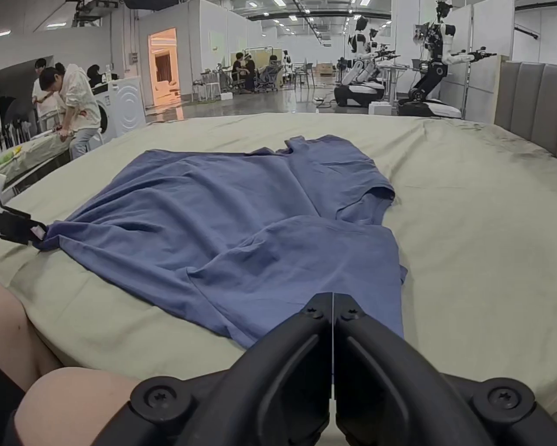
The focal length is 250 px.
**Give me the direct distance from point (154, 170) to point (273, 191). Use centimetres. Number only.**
31.4

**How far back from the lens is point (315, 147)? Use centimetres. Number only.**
56.3

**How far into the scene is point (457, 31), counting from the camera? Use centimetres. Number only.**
218.7

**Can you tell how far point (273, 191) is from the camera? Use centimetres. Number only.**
41.8

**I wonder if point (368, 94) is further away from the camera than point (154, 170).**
Yes

